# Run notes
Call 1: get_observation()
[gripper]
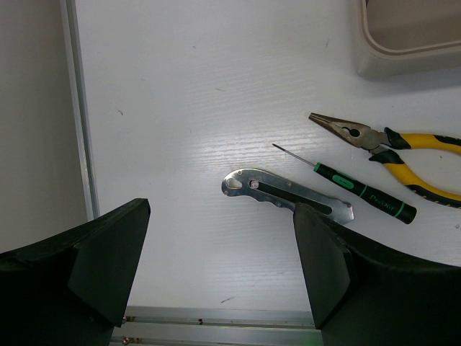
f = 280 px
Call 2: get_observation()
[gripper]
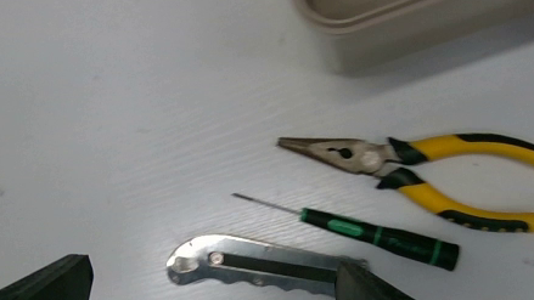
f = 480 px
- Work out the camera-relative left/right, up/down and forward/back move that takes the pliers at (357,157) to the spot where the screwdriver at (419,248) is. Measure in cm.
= 3.3 to the right; 5.7 down; 1.7 back
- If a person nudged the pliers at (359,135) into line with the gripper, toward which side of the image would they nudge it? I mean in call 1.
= left
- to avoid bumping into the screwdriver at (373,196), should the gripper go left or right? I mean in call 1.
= left
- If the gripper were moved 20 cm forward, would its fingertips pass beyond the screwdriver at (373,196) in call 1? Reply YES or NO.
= YES.
